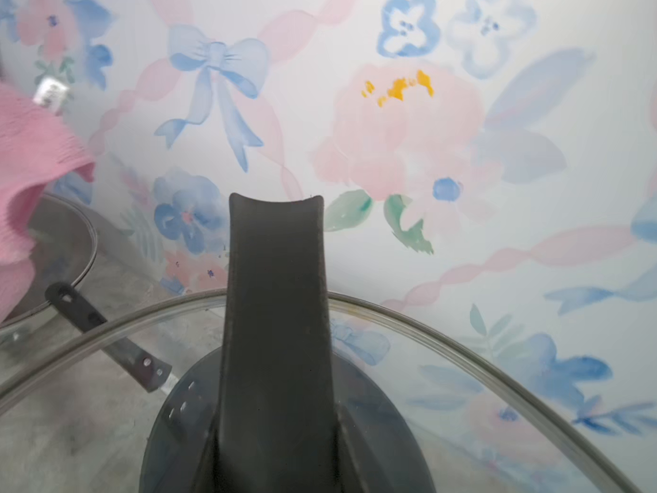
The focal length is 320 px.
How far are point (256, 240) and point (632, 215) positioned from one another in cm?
42.7

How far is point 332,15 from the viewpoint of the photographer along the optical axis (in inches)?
13.95

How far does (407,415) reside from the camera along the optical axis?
1.857ft

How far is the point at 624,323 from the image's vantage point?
42.4 cm

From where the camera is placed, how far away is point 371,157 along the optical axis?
40.8 cm

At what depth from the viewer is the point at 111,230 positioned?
0.56 m

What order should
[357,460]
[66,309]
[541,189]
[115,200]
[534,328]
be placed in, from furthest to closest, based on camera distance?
[115,200] > [534,328] > [541,189] > [66,309] > [357,460]

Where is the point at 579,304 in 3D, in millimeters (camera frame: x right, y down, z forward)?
(291, 63, 427)

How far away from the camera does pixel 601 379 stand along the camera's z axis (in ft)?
1.51

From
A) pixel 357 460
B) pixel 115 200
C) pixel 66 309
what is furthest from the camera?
pixel 115 200

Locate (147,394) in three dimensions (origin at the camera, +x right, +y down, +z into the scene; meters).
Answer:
(-0.245, 0.185, 0.402)

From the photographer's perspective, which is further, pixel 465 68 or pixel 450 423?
pixel 450 423

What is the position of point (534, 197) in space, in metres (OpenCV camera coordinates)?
(0.224, -0.051, 0.390)

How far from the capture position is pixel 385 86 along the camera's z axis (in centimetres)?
37.3

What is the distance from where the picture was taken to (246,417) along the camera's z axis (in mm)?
79

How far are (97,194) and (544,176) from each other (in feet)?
2.20

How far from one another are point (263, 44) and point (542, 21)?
0.931 feet

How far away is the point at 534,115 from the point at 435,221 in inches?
5.48

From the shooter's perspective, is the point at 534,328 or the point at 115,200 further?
the point at 115,200

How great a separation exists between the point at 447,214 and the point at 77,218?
1.864ft

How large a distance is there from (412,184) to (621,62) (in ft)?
0.66

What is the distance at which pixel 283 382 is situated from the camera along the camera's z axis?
3.37 inches

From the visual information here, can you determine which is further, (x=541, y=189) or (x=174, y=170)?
(x=174, y=170)
